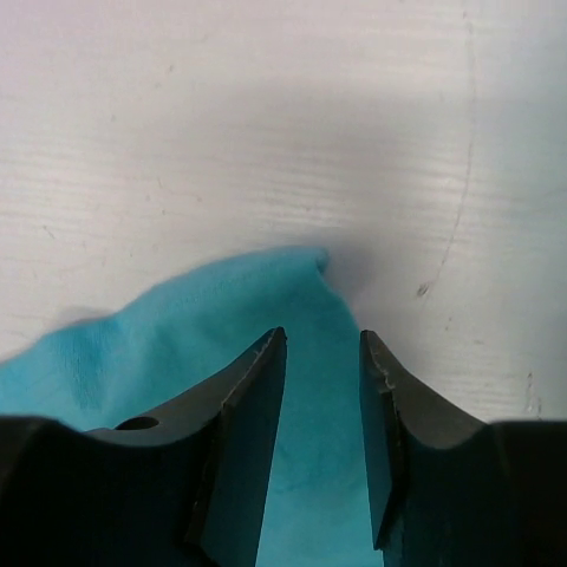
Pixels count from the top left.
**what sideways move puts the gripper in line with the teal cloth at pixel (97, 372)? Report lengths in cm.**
left: 8.5

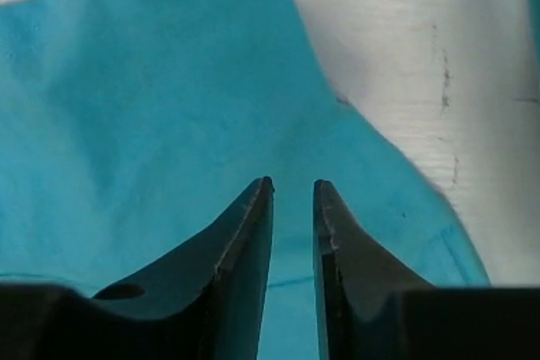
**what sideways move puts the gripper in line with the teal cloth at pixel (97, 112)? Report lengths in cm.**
left: 7.8

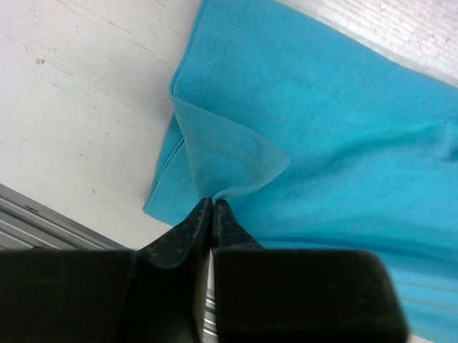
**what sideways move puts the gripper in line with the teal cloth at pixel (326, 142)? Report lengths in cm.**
right: 6.7

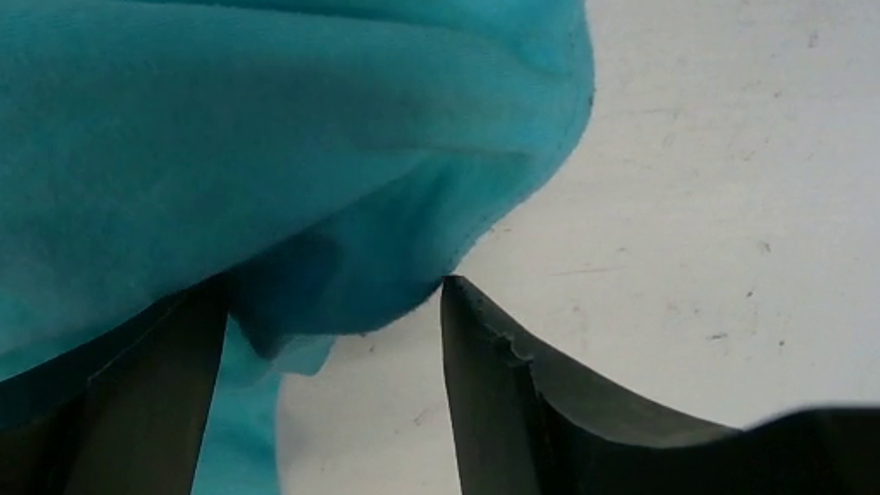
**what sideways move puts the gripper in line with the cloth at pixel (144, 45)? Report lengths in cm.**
left: 2.7

